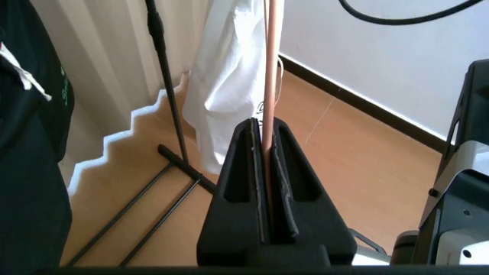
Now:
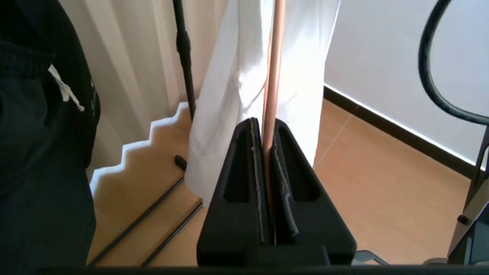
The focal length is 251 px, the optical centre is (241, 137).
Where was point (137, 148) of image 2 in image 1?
[119, 139]
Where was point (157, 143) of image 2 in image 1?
[139, 132]
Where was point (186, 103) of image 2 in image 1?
[164, 90]
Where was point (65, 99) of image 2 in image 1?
[27, 87]
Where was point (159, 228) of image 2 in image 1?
[145, 218]
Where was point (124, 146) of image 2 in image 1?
[105, 137]
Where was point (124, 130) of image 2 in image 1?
[102, 120]
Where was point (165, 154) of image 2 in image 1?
[148, 143]
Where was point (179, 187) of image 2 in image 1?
[164, 175]
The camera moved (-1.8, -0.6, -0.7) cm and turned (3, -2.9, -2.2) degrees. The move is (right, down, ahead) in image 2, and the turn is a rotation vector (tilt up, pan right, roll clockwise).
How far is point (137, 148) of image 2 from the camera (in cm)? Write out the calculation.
Same point in image 1: (119, 139)
Lens distortion: small
Corrected for the turn = (119, 139) rotated by (-3, 2.9, 2.2) degrees = (134, 148)
Shift in x = 134 - 137 = -3 px, too small to triangulate
Depth: about 130.7 cm
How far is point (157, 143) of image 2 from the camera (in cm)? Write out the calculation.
Same point in image 1: (139, 132)
Lens distortion: small
Corrected for the turn = (139, 132) rotated by (-3, 2.9, 2.2) degrees = (154, 142)
Shift in x = 154 - 157 = -3 px, too small to triangulate
Depth: about 133.1 cm
